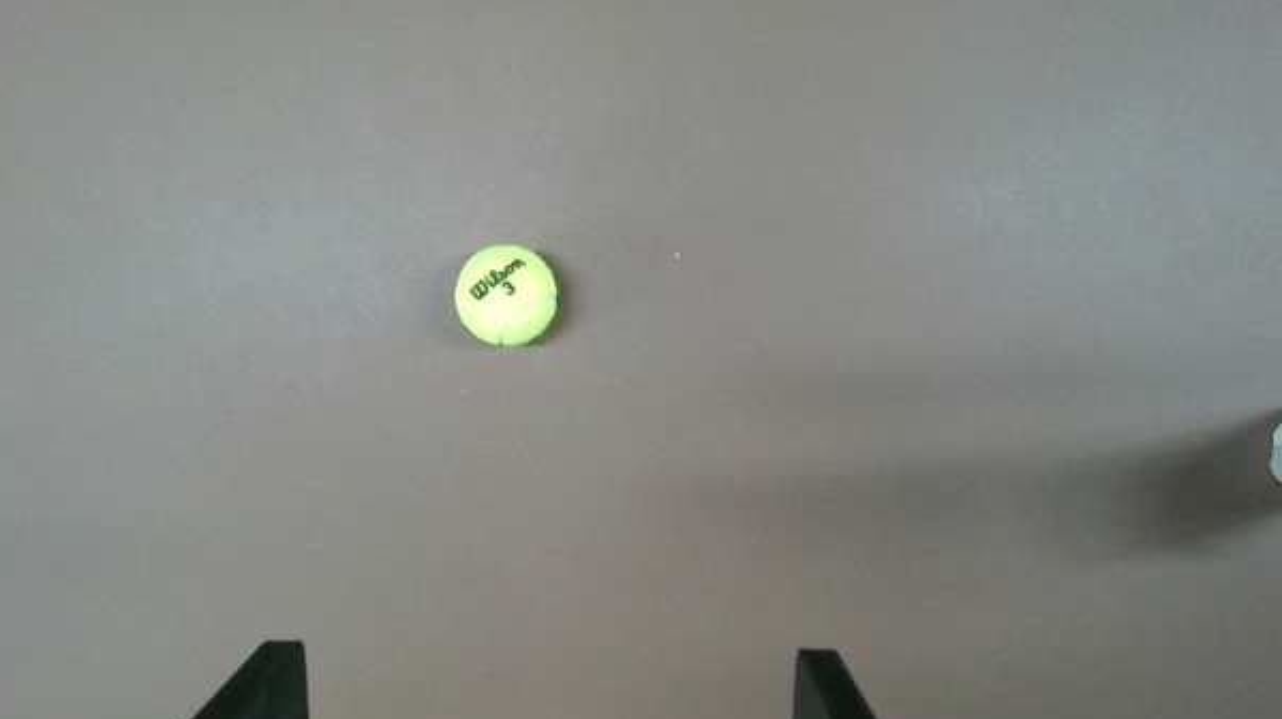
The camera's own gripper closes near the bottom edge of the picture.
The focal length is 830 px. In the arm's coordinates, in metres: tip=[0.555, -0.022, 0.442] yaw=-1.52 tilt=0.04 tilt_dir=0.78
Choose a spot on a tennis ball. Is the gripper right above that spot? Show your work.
Tennis ball: pixel (504, 292)
Going straight down, the gripper lands at: (609, 432)
Offset right in the picture ~ -0.066 m
Offset up in the picture ~ 0.101 m
Picture right, in the arm's axes = (cos(yaw), sin(yaw)) = (cos(-1.52), sin(-1.52)) = (0.051, -0.999)
Picture up, in the arm's axes = (-sin(yaw), cos(yaw)) = (0.999, 0.051)
Move = offset right * picture right + offset up * picture up = -0.066 * (0.051, -0.999) + 0.101 * (0.999, 0.051) = (0.098, 0.071) m
Target = tip + move = (0.555, -0.022) + (0.098, 0.071) = (0.653, 0.049) m
Distance to move = sqrt(0.098**2 + 0.071**2) = 0.121 m
Lined up (within 0.02 m)? 0.121 >= 0.02, so no
